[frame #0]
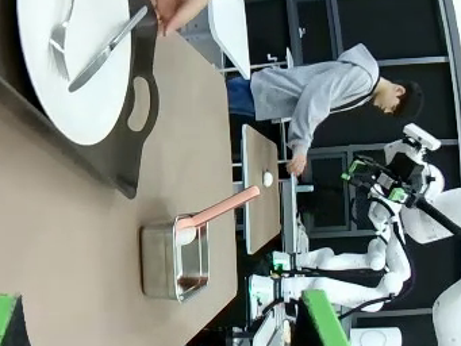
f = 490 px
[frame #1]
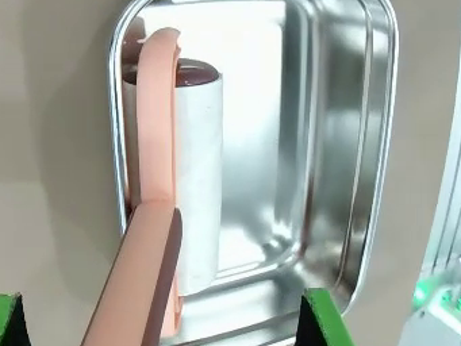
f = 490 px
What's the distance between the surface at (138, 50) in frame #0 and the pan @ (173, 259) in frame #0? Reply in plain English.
In the real scene, the surface at (138, 50) in frame #0 and the pan @ (173, 259) in frame #0 are separated by 11.8 inches, point to point.
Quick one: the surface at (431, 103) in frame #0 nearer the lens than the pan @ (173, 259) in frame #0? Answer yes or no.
no
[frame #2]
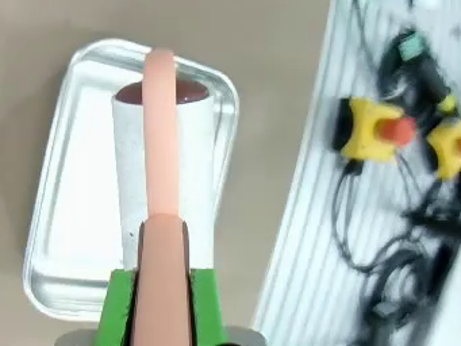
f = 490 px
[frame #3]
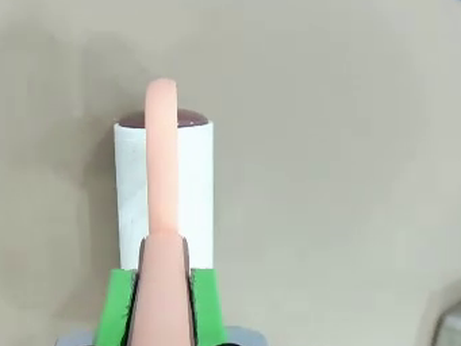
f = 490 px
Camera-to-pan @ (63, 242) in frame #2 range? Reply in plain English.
The pan @ (63, 242) in frame #2 is at a depth of 13.7 inches.
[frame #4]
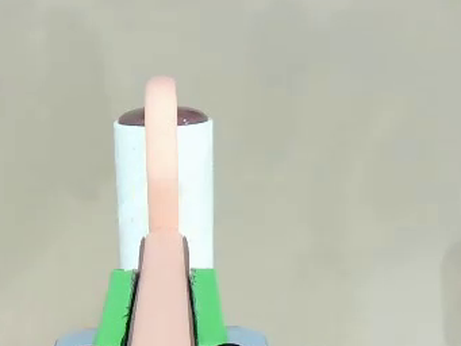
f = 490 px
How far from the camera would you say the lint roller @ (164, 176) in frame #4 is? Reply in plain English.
Relative to the camera, the lint roller @ (164, 176) in frame #4 sits at a depth of 6.5 inches.
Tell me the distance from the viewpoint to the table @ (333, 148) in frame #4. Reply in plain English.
The camera sees the table @ (333, 148) in frame #4 at a depth of 18.8 inches.
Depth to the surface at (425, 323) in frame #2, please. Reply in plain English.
In camera coordinates, the surface at (425, 323) in frame #2 has a depth of 35.0 inches.
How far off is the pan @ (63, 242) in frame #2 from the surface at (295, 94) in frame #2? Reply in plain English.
A straight line from the surface at (295, 94) in frame #2 to the pan @ (63, 242) in frame #2 would be 9.5 inches long.
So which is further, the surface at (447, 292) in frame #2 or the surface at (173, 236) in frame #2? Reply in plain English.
Between the surface at (447, 292) in frame #2 and the surface at (173, 236) in frame #2, the object deeper in the scene is the surface at (447, 292) in frame #2.
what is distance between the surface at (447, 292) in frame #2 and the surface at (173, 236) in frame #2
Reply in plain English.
The actual distance between the surface at (447, 292) in frame #2 and the surface at (173, 236) in frame #2 is close to 35.1 inches.
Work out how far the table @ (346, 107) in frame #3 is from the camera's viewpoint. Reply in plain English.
The estimated depth of the table @ (346, 107) in frame #3 from the camera is 14.3 inches.
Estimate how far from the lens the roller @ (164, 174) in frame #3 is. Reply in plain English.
The distance from the camera to the roller @ (164, 174) in frame #3 comes out to 6.4 inches.
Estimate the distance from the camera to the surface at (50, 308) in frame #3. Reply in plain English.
The range from the camera to the surface at (50, 308) in frame #3 is 8.9 inches.
